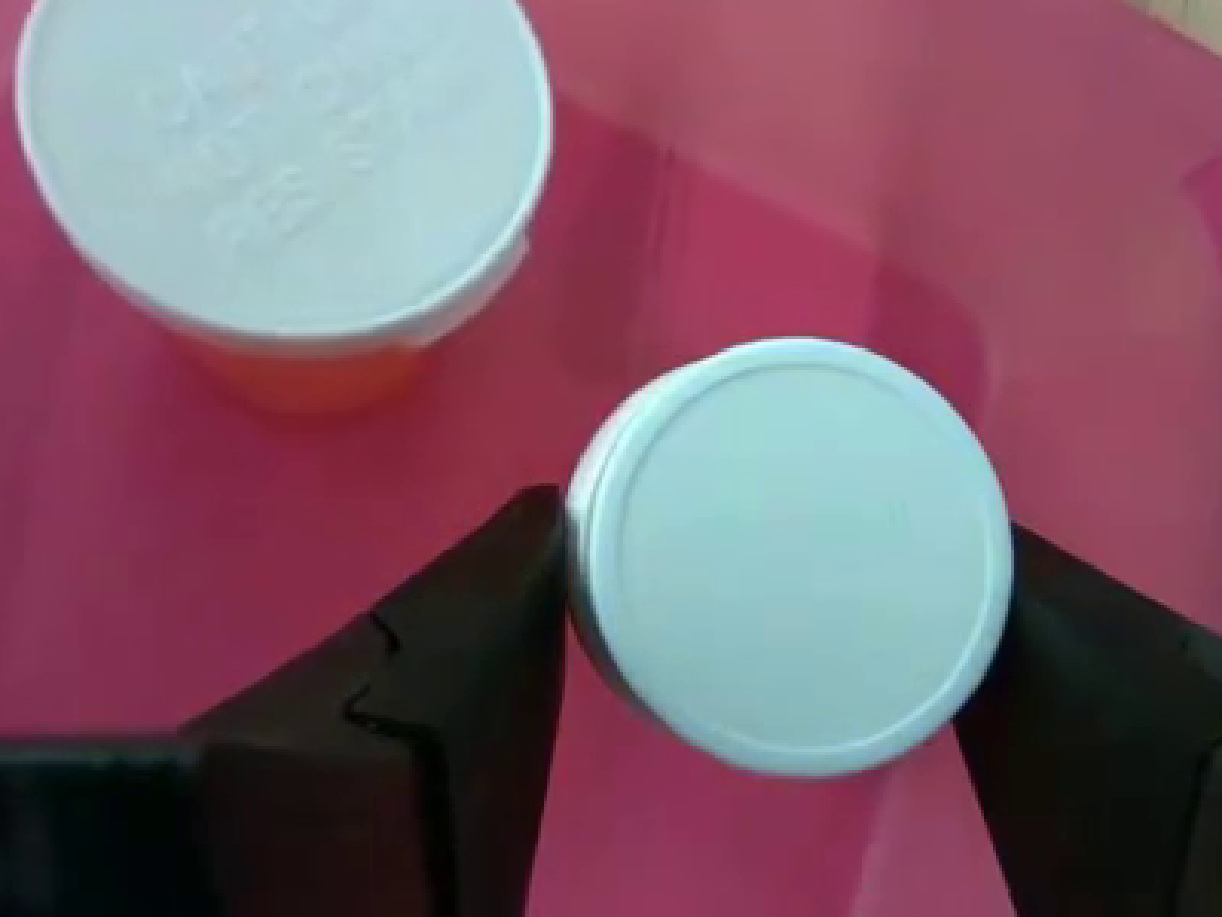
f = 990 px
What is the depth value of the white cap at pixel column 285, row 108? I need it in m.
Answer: ~0.087 metres
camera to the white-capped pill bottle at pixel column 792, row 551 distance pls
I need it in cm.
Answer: ~7.9 centimetres
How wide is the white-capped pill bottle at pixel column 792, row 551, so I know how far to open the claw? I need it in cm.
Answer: ~3.6 centimetres
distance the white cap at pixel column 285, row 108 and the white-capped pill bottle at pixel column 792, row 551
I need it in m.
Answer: ~0.058 metres
